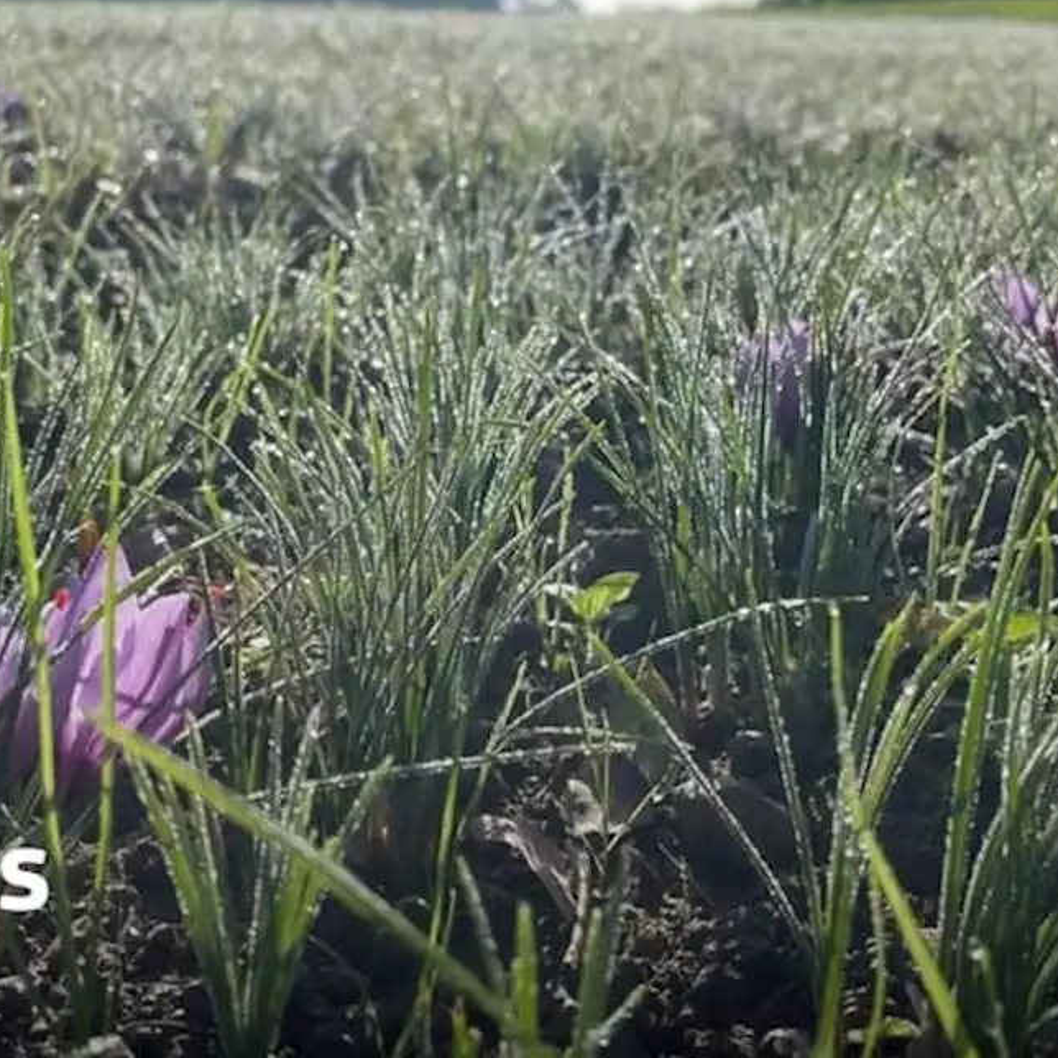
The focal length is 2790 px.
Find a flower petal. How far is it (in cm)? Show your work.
Location: (140, 680)
Opposite edges: (68, 766), (202, 610)
Size in the image = sqrt((202 - 68)^2 + (766 - 610)^2) = 206 px
True size ≈ 4.6 cm
Depth = focal length * true size / size in the image = 2790 * 4.6 / 206 = 62.3 cm
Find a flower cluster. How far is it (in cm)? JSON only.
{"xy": [73, 674], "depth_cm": 61.6}
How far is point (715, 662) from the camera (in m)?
0.712
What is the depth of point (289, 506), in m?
0.682
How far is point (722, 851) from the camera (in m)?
0.642
